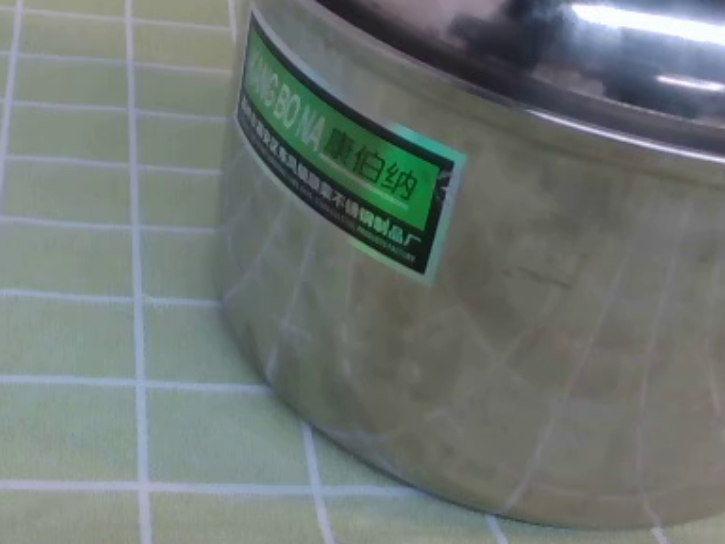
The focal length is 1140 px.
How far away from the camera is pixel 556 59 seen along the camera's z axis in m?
0.253

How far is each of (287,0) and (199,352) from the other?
0.413 ft

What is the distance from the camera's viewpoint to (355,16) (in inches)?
10.69

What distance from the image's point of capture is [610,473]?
32.0cm

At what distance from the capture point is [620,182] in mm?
259

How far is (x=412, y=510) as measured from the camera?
0.325 meters

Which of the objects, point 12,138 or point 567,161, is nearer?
point 567,161

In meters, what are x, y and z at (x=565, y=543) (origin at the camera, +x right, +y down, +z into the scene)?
(0.058, 0.077, 0.327)

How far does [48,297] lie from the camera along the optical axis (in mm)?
371

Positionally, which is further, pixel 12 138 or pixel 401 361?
pixel 12 138

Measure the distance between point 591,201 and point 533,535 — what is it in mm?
111

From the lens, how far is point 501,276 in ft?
0.926

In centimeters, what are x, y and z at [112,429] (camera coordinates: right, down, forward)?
(-7.3, 4.6, 32.8)

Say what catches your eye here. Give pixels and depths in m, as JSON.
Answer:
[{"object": "green label", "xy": [352, 174], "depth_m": 0.289}, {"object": "pot", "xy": [531, 325], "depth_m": 0.289}]

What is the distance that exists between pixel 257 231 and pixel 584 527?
0.128m

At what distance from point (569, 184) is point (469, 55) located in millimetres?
36

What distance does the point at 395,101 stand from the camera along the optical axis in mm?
268
